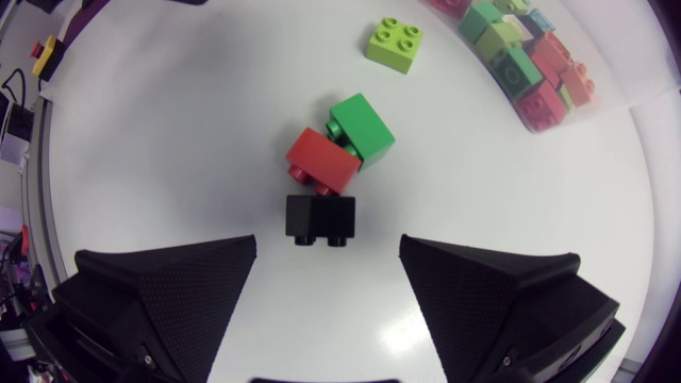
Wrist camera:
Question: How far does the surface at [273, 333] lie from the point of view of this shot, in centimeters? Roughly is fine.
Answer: 13 cm

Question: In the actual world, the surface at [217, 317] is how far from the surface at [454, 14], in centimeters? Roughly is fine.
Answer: 25 cm

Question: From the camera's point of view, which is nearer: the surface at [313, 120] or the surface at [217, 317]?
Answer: The surface at [217, 317]

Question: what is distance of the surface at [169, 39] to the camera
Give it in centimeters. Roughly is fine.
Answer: 17 cm

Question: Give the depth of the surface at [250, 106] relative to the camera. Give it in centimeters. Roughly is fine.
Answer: 15 cm

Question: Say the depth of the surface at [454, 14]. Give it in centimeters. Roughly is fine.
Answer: 14 cm

